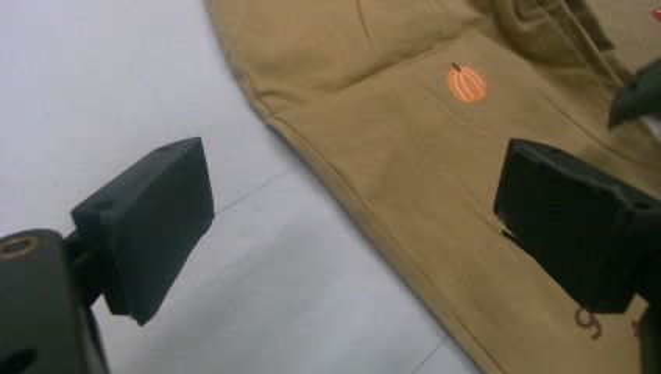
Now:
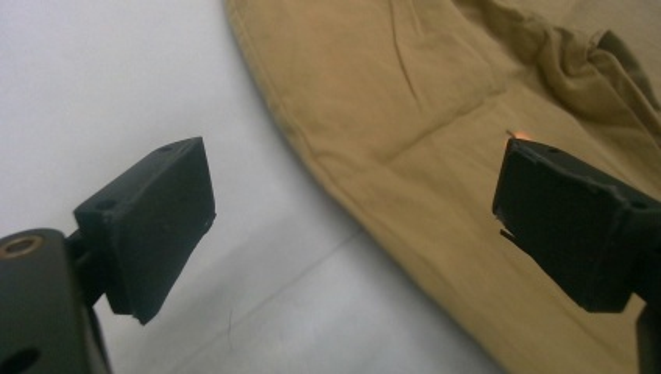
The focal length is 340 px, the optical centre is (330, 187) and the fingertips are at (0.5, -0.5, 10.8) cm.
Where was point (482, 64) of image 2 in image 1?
[435, 9]
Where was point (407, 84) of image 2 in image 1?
[363, 28]
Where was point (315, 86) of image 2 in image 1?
[272, 32]
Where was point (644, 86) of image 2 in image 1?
[589, 24]
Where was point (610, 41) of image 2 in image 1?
out of view
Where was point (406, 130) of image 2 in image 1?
[356, 66]
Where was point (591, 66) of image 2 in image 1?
[541, 8]
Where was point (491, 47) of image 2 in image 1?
out of view
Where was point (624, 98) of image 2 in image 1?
[570, 38]
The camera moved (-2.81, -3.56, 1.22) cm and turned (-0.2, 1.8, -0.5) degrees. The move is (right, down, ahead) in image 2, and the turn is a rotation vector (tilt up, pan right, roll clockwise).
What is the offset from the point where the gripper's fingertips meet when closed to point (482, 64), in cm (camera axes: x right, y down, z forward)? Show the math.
Match in image 1: (435, 9)
Lens distortion: small
Corrected for the turn = (435, 9) rotated by (0.2, -1.8, 0.5) degrees = (425, 10)
Disparity in x = 425 − 482 = -57 px
Pixels from centre = 425 − 330 = 95 px
Depth = (focal length × move right − pixels from centre × move ahead) ÷ disparity = (340 × (-2.81) − 95 × 1.22) ÷ (-57) = (-955.4 − 115.9) ÷ (-57) = -1071.3 ÷ (-57) = 18.8 cm
Right of the camera = (x − centre x) × depth ÷ focal length = (482 − 330) × 18.8 ÷ 340 = 8.4 cm
Down from the camera = (y − centre y) × depth ÷ focal length = (64 − 187) × 18.8 ÷ 340 = -6.8 cm
From the fingertips = (right, down, depth) − fingertips = (8.4, -6.8, 18.8) − (0.5, -0.5, 10.8) = (7.9, -6.3, 8.0) cm
Would the fingertips close on that exact spot? no
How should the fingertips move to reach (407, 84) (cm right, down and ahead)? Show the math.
Match in image 1: (363, 28)
Lens distortion: small
Corrected for the turn = (363, 28) rotated by (0.2, -1.8, 0.5) degrees = (354, 27)
Disparity in y = 27 − 84 = -57 px
Pixels from centre = 27 − 187 = -160 px
Depth = (focal length × move down − pixels from centre × move ahead) ÷ disparity = (340 × (-3.56) − (-160) × 1.22) ÷ (-57) = (-1210.4 − (-195.2)) ÷ (-57) = -1015.2 ÷ (-57) = 17.8 cm
Right of the camera = (x − centre x) × depth ÷ focal length = (407 − 330) × 17.8 ÷ 340 = 4.0 cm
Down from the camera = (y − centre y) × depth ÷ focal length = (84 − 187) × 17.8 ÷ 340 = -5.4 cm
From the fingertips = (right, down, depth) − fingertips = (4.0, -5.4, 17.8) − (0.5, -0.5, 10.8) = (3.5, -4.9, 7.0) cm
Would the fingertips close on that exact spot? no
